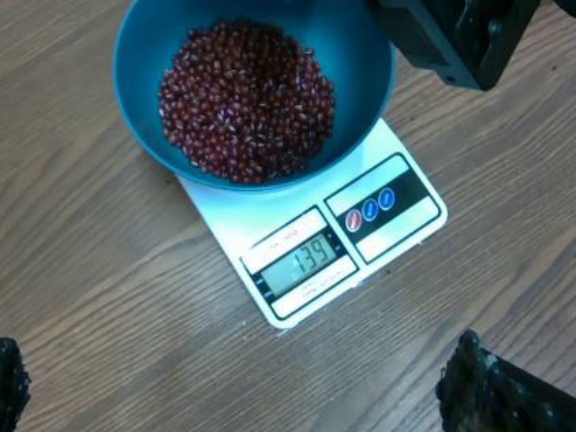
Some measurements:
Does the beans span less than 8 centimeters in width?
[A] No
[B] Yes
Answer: A
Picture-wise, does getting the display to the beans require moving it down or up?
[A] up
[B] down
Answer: A
